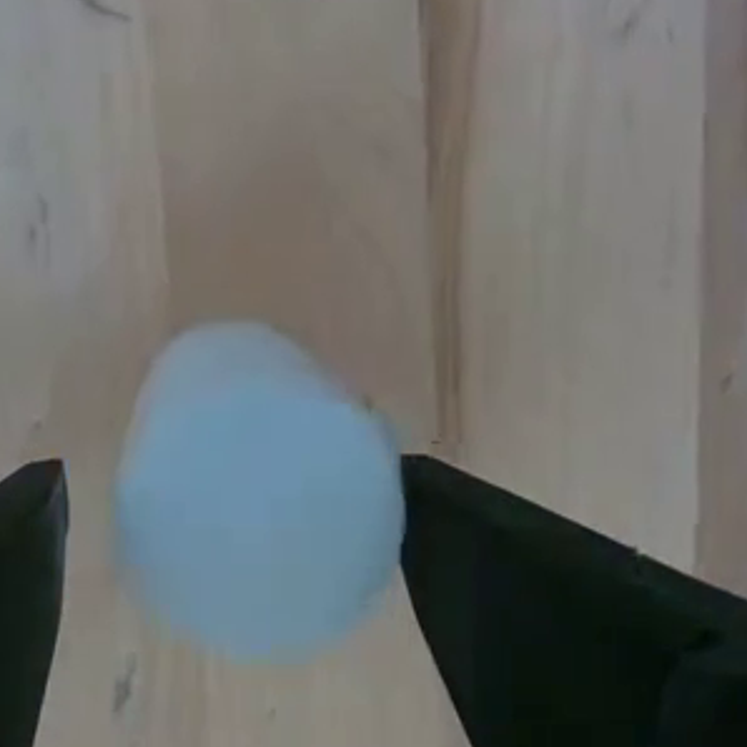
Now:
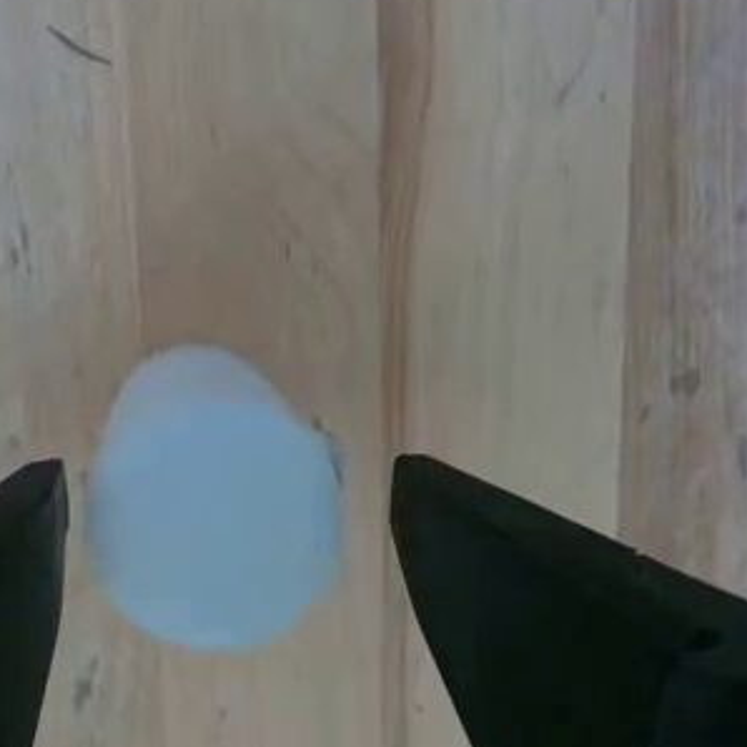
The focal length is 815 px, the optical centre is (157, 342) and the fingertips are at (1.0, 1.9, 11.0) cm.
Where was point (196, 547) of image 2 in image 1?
[241, 541]
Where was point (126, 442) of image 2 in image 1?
[155, 430]
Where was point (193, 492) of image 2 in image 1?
[235, 480]
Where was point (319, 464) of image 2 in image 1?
[370, 450]
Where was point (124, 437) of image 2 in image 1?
[152, 424]
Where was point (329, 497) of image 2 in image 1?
[381, 485]
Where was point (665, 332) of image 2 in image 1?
out of view
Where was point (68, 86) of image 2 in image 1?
[84, 45]
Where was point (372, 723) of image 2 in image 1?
[434, 724]
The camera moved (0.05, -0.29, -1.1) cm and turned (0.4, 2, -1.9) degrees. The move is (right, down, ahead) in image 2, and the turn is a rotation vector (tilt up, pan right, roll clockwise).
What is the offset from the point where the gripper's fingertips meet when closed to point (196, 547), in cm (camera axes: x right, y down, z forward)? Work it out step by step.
Same point in image 1: (241, 541)
Lens distortion: small
With the camera's turn undone = (241, 541) rotated by (-0.4, -2, 1.9) degrees = (206, 549)
Disparity in x = 206 - 196 = 10 px
Pixels from centre = 206 - 157 = 49 px
Depth = (focal length × move right - pixels from centre × move ahead) / disparity = (815 × 0.05 - 49 × (-1.1)) / 10 = (40.75 - (-53.9)) / 10 = 94.65 / 10 = 9.5 cm
Right of the camera = (x - centre x) × depth / focal length = (196 - 157) × 9.5 / 815 = 0.5 cm
Down from the camera = (y - centre y) × depth / focal length = (547 - 342) × 9.5 / 815 = 2.4 cm
Offset = (right, down, depth) - fingertips = (0.5, 2.4, 9.5) - (1.0, 1.9, 11.0) = (-0.5, 0.5, -1.5) cm
Between the fingers? yes
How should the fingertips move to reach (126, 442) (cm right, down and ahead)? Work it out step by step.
Same point in image 1: (155, 430)
Lens distortion: small
With the camera's turn undone = (155, 430) rotated by (-0.4, -2, 1.9) degrees = (124, 435)
Disparity in y = 435 - 442 = -7 px, too small to triangulate
Estimated depth ≈ 10.1 cm
Right of the camera = (x - centre x) × depth / focal length = (126 - 157) × 10.1 / 815 = -0.4 cm
Down from the camera = (y - centre y) × depth / focal length = (442 - 342) × 10.1 / 815 = 1.2 cm
Offset = (right, down, depth) - fingertips = (-0.4, 1.2, 10.1) - (1.0, 1.9, 11.0) = (-1.4, -0.7, -0.9) cm
Between the fingers? yes
